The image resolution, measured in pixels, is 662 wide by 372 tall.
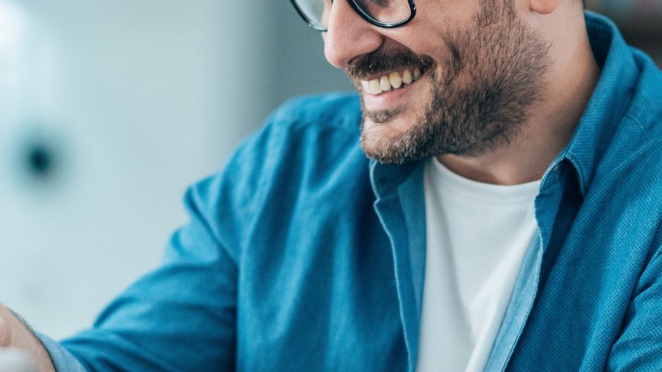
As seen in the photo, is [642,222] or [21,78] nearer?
[642,222]

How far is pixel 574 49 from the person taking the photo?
1.47m

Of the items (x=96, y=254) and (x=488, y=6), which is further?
(x=96, y=254)

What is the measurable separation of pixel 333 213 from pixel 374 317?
0.42 ft

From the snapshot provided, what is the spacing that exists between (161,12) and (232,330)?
7.29 ft

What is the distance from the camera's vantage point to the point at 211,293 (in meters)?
1.50

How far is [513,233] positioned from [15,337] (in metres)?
0.53

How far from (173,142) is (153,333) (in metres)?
2.19

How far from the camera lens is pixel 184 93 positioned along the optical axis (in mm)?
3607

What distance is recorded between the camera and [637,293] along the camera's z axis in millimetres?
1230

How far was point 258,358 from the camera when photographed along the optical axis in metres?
1.45

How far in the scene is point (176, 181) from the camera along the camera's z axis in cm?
360

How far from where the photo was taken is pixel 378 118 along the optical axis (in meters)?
1.40

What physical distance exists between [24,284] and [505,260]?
235 centimetres

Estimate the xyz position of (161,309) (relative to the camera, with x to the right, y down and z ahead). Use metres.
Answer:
(-0.18, 0.13, 1.47)

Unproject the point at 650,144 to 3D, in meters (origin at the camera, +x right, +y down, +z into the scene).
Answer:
(0.29, -0.04, 1.32)

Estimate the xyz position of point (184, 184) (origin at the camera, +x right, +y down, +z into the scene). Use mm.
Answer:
(-377, -3, 3560)

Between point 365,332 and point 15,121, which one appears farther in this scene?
point 15,121

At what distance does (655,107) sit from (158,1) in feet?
7.86

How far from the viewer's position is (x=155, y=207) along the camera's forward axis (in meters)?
3.60

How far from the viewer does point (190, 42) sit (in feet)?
11.9
